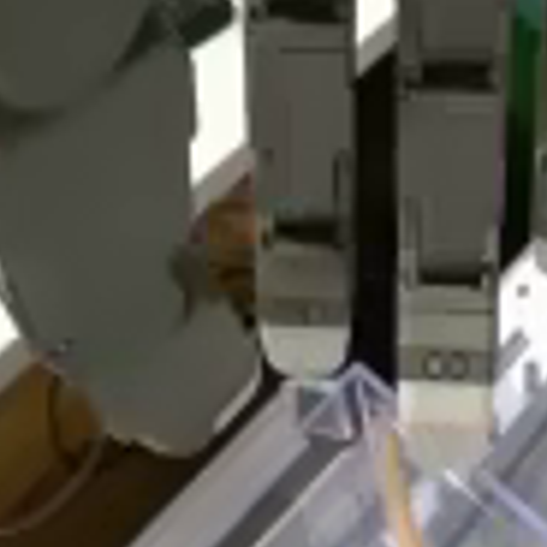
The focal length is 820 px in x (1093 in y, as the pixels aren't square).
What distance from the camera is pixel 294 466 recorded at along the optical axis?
25.8 cm

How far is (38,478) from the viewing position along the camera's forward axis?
1.552 m

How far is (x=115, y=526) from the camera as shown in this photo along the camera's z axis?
1429mm

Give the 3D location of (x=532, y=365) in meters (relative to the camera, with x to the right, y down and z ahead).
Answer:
(0.105, 0.028, 0.321)

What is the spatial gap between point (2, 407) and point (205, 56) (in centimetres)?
117.4

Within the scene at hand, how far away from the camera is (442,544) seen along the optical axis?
26.8 centimetres

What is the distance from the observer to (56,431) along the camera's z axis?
5.303ft

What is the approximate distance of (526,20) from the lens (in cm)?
126.5

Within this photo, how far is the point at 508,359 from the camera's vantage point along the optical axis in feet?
1.069

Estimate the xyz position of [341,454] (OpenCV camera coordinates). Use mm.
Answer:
(23, 45, 266)

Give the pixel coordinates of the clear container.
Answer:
(228,538)

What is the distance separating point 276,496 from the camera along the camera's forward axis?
0.259 meters
